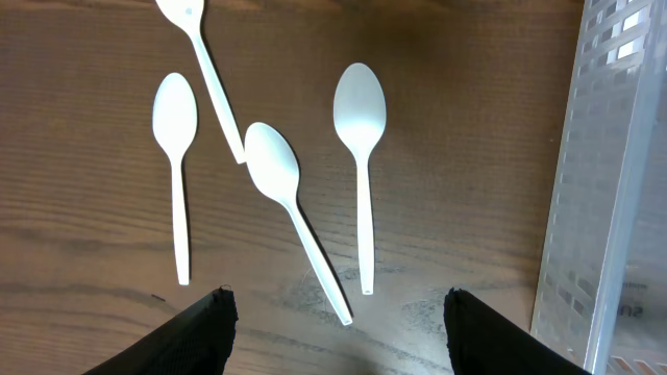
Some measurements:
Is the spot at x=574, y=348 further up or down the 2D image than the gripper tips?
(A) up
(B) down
(B)
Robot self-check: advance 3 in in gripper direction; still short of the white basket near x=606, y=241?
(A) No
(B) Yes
(A)
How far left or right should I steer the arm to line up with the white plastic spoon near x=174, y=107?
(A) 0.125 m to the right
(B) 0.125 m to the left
(B)
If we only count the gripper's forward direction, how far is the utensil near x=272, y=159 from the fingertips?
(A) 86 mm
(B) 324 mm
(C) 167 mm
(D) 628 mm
(C)
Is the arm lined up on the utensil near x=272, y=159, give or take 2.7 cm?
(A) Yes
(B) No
(B)
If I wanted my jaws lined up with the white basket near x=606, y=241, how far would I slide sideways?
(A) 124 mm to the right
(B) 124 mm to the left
(A)
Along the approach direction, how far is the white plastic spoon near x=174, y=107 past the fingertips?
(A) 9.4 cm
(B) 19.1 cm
(B)
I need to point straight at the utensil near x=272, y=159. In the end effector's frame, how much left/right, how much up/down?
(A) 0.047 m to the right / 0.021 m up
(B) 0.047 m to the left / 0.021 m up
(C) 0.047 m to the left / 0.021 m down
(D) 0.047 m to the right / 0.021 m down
(C)
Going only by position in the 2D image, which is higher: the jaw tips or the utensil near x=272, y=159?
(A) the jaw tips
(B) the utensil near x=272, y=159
(B)
